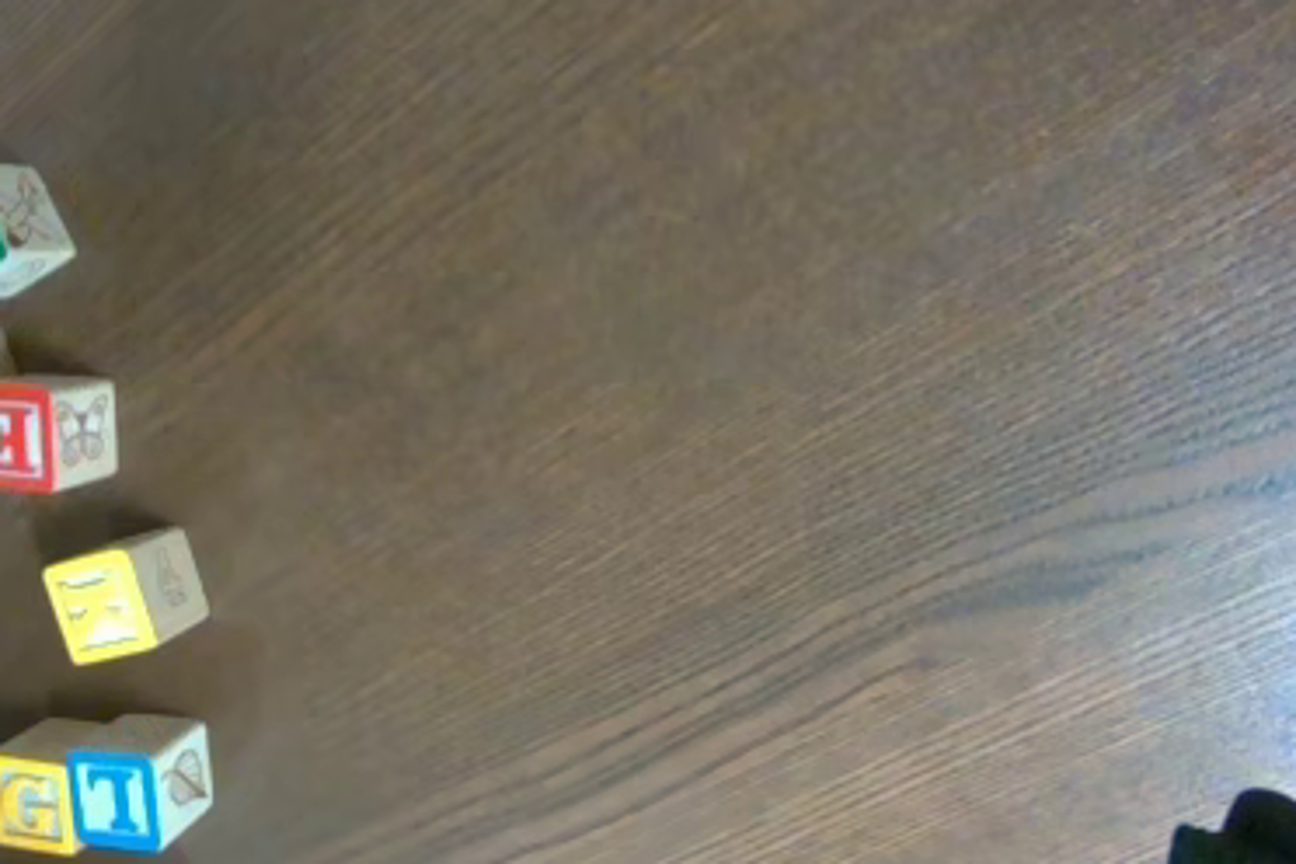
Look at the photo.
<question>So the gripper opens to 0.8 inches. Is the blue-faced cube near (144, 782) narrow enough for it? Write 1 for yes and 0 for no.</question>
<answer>0</answer>
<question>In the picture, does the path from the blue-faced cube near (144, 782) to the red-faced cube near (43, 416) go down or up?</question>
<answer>up</answer>
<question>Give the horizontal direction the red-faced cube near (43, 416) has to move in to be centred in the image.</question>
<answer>right</answer>
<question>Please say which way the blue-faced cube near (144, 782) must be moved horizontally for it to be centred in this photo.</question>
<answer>right</answer>
